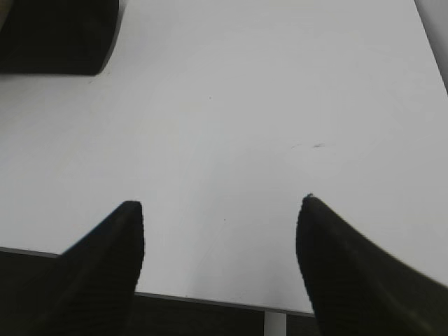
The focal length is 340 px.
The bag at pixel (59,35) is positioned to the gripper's left.
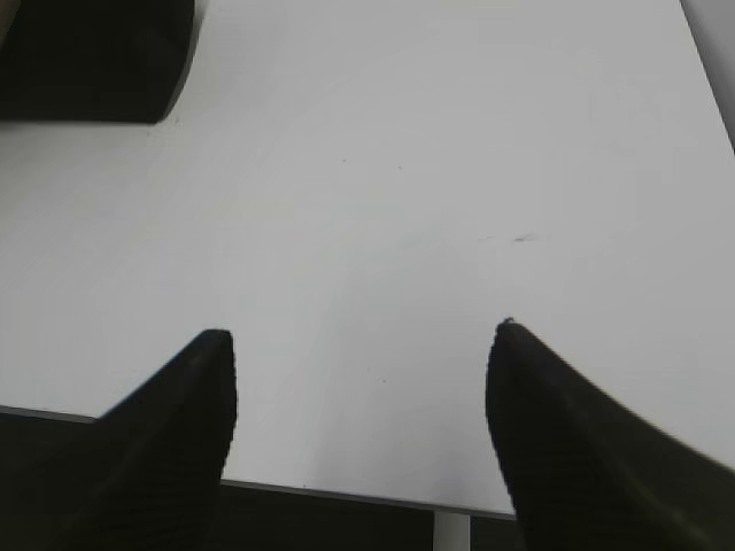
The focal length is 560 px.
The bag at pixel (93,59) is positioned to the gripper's left.
